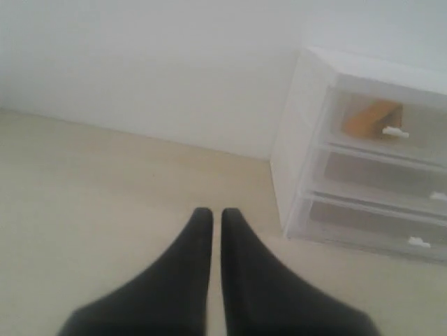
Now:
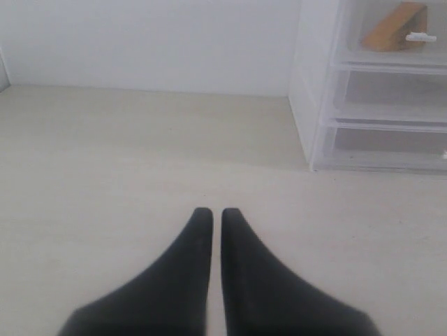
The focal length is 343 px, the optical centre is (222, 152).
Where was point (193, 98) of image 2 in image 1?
[179, 148]
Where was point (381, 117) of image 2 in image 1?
[354, 197]
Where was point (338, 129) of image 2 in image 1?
[314, 201]
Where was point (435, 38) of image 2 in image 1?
[407, 134]
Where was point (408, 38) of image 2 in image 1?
[384, 131]
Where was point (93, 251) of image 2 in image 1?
[57, 295]
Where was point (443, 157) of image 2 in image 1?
[408, 242]
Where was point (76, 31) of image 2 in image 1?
[78, 70]
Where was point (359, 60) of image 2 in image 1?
[339, 143]
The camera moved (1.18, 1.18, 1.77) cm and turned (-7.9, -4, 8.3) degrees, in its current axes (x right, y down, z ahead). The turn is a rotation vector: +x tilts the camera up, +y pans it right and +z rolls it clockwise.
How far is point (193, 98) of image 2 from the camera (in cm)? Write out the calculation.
Same point in image 1: (179, 148)
Lens distortion: small
Without the rotation = (179, 148) rotated by (7.9, 4, -8.3) degrees = (199, 105)
Disparity in y = 105 - 98 = 7 px, too small to triangulate
Depth ≈ 65.5 cm
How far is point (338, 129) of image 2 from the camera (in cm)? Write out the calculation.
Same point in image 1: (314, 201)
Lens distortion: small
Without the rotation = (314, 201) rotated by (7.9, 4, -8.3) degrees = (342, 138)
Disparity in y = 138 - 129 = 9 px, too small to triangulate
Depth ≈ 43.2 cm
